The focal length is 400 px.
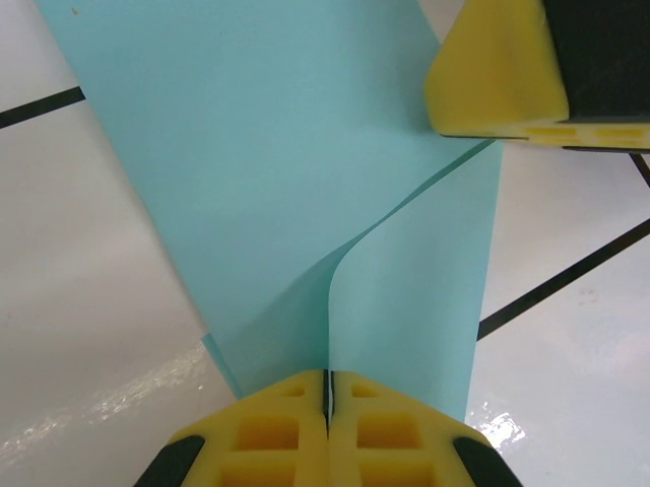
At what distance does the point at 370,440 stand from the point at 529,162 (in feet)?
0.301

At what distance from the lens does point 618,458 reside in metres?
0.107

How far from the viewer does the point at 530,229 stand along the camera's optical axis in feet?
0.375

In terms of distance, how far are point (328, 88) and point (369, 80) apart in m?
0.012

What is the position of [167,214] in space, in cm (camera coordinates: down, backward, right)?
(-0.8, -9.8, -3.8)

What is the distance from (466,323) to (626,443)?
0.055m

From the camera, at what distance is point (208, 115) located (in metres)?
0.104

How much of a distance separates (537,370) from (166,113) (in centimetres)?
11.9

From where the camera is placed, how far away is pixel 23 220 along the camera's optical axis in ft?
0.304

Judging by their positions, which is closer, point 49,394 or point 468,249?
point 49,394

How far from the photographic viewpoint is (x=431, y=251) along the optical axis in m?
0.108

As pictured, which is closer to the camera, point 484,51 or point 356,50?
point 484,51

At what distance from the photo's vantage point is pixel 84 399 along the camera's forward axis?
8.9 cm

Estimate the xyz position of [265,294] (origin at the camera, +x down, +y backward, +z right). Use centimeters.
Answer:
(1.2, -9.9, -1.4)

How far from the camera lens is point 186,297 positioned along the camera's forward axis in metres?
0.096

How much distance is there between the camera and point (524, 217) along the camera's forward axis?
115 mm

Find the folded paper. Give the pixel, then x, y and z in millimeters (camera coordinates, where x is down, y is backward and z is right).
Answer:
(285,172), at (-19, -105, -10)

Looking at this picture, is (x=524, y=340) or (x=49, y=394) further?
(x=524, y=340)
